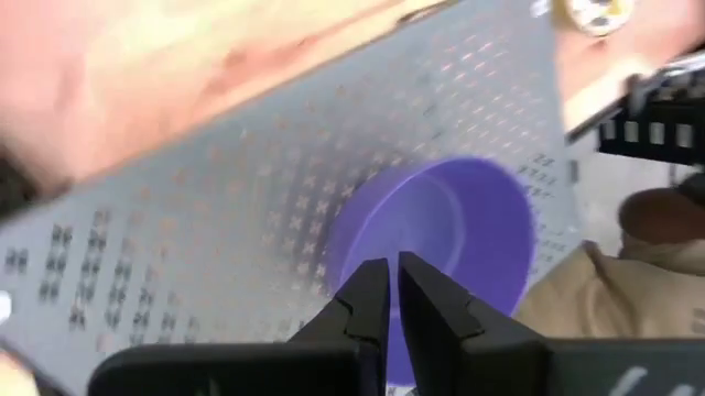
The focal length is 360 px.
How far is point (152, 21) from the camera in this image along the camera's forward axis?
0.256 meters

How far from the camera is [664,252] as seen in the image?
446 mm

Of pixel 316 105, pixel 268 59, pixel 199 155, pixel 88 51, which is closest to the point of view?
pixel 199 155

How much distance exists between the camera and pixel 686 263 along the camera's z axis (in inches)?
16.75

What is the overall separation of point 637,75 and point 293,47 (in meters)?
0.562

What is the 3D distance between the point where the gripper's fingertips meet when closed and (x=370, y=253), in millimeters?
116

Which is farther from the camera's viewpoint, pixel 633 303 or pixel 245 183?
pixel 633 303

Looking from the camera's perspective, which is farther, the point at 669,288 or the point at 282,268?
the point at 669,288

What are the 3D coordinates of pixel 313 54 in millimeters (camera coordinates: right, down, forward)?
(-38, -132, 318)

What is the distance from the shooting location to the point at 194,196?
0.173m

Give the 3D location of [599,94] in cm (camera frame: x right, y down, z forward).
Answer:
(36.8, -16.2, 53.1)

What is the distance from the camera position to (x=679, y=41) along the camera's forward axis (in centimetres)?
59.0

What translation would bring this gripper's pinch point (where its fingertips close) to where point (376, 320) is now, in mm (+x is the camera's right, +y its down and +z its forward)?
(-6, 3, -45)

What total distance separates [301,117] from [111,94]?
0.548 ft

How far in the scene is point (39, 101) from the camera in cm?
23.9

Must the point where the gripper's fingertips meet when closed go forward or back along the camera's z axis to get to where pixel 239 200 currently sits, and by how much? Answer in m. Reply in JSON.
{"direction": "forward", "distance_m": 0.075}

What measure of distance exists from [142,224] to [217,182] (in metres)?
0.039

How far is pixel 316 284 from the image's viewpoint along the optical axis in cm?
22.2

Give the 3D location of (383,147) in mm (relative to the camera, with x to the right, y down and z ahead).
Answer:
(17, -33, 219)

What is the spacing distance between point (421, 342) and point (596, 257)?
0.552 m

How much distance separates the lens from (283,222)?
20.0 centimetres

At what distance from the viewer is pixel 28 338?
6.10 inches

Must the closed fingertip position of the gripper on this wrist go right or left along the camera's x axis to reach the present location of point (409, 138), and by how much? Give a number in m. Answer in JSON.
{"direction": "right", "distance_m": 0.024}

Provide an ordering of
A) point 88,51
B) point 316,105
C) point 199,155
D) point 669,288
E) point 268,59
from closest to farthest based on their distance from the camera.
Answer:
point 199,155
point 316,105
point 88,51
point 268,59
point 669,288

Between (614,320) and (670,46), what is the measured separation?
46.5 centimetres

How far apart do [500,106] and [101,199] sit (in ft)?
0.815

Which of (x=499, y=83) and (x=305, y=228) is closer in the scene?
(x=305, y=228)
